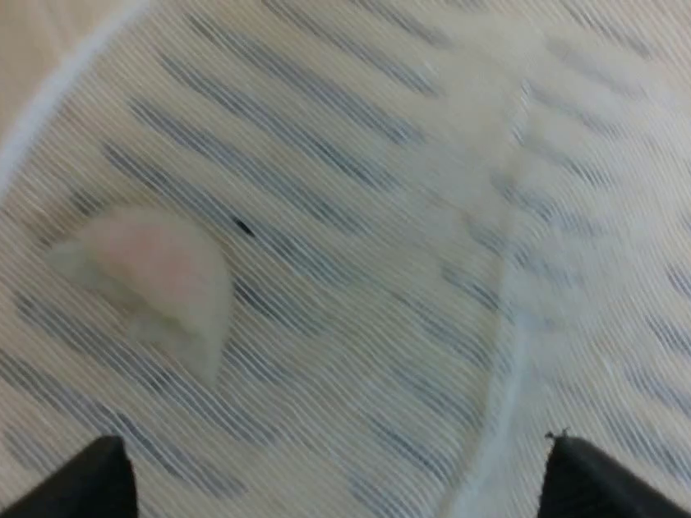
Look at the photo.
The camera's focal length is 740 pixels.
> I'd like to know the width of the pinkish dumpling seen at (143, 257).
2.6 cm
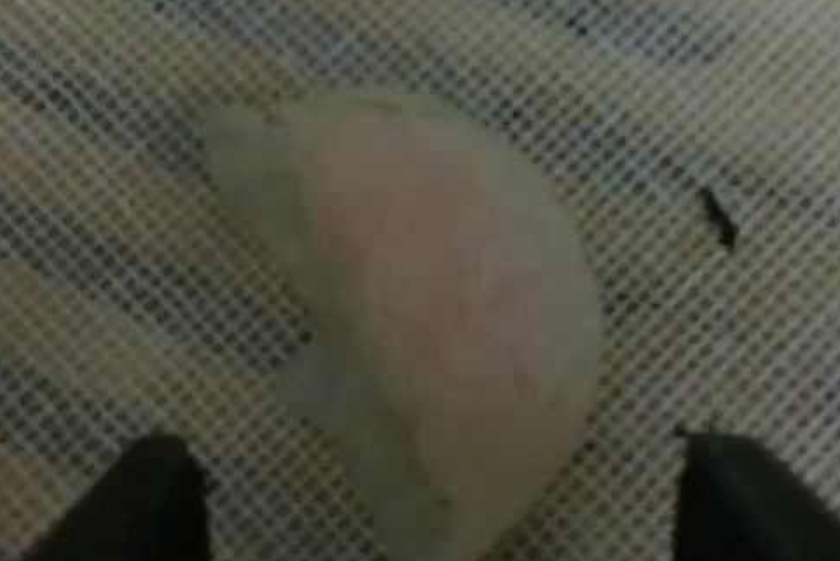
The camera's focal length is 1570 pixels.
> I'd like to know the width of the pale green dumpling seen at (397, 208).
2.8 cm
